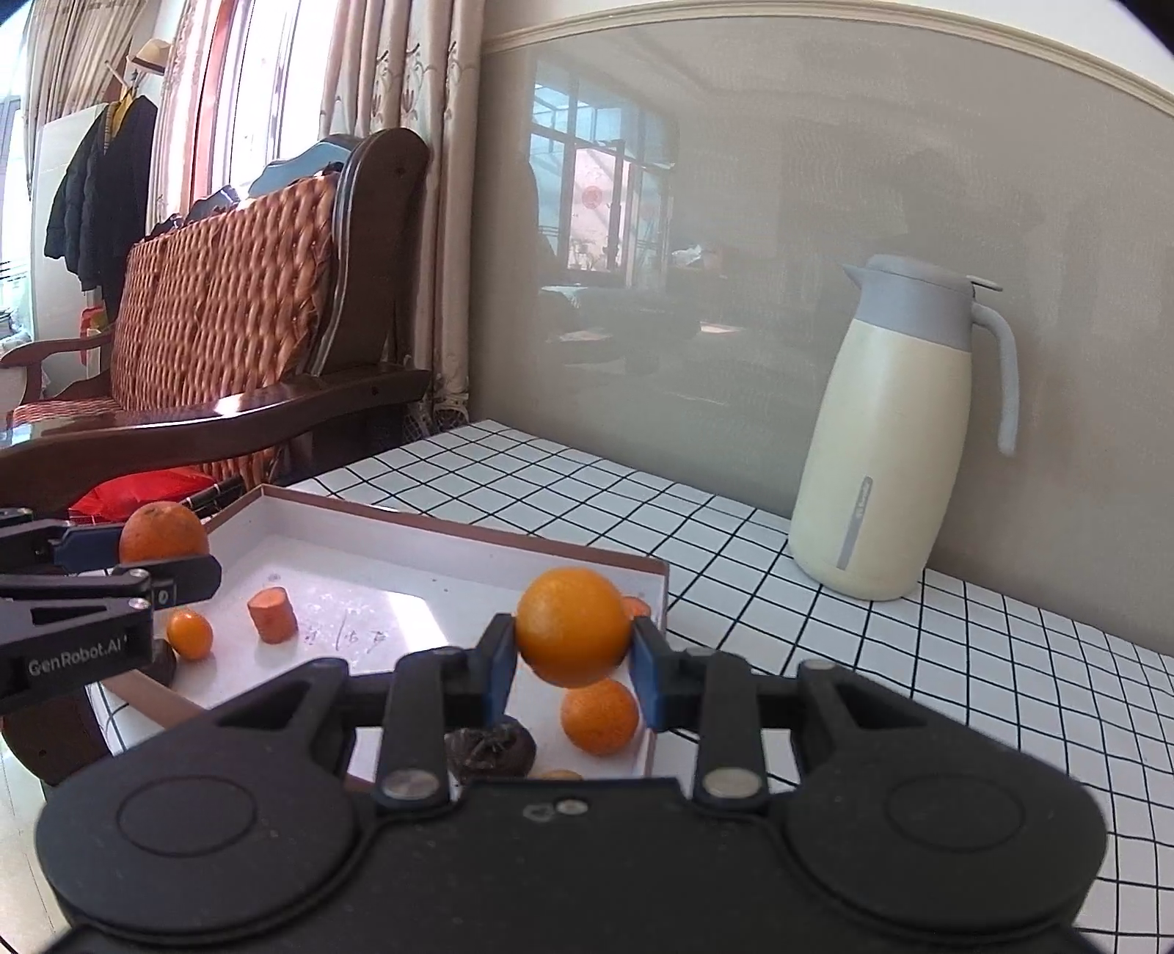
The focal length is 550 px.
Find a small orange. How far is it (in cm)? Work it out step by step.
Location: (572, 627)
Endpoints: (572, 566), (572, 687)
Size in pixels = 687 - 566 = 121 px
Real size ~ 3.2 cm
Depth = focal length * real size / size in pixels = 550 * 3.2 / 121 = 14.5 cm
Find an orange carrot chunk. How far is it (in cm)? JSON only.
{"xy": [271, 610], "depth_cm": 30.2}
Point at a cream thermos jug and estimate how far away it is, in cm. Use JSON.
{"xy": [894, 412], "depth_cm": 35.2}
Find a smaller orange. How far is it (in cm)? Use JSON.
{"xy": [189, 634], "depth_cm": 26.9}
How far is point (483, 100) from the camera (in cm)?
61.2
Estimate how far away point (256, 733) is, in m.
0.060
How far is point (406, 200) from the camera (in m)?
0.632
